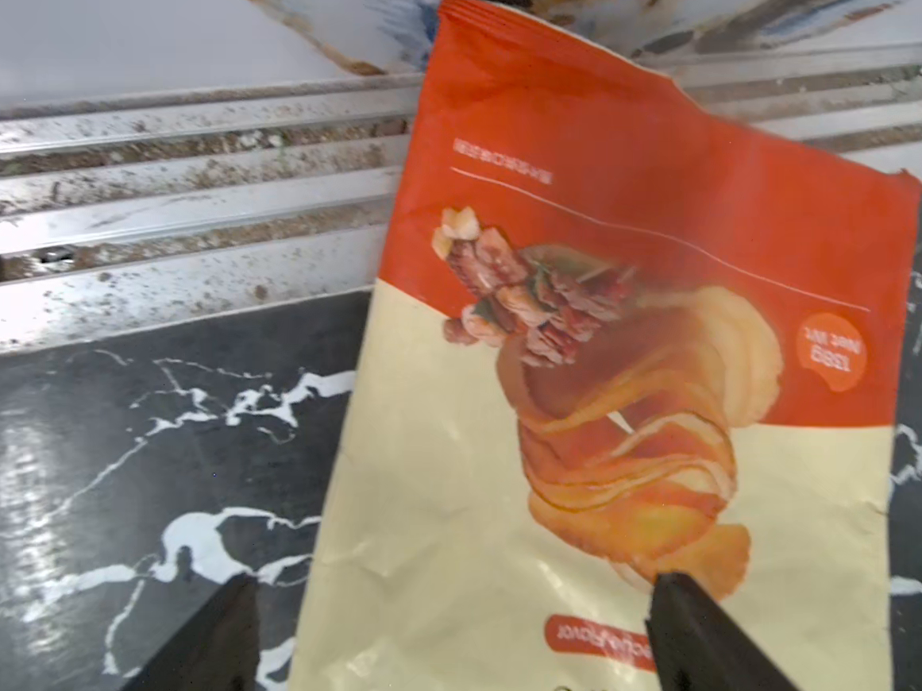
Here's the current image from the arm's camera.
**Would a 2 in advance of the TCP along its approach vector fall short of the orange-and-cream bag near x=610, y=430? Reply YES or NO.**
YES

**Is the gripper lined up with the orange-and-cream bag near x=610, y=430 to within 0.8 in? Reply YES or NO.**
NO

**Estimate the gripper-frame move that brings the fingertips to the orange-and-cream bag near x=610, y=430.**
right by 1.8 in, then down by 0.8 in, then forward by 2.7 in

